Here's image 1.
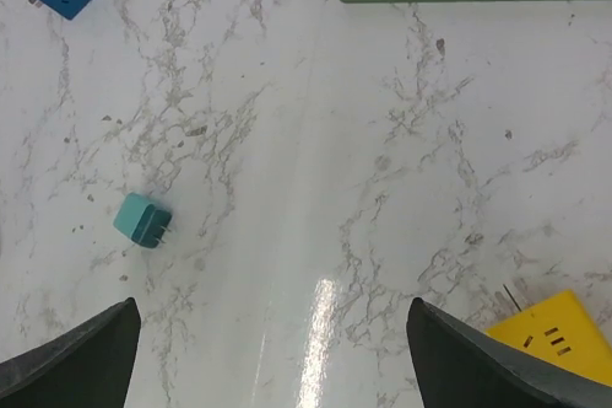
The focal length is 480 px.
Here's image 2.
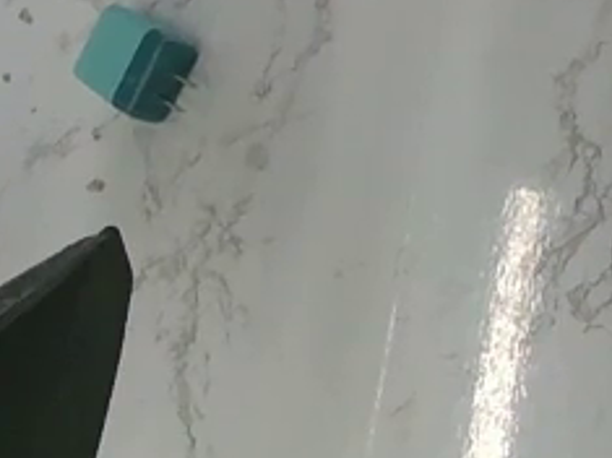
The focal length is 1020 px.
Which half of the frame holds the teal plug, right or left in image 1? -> Left
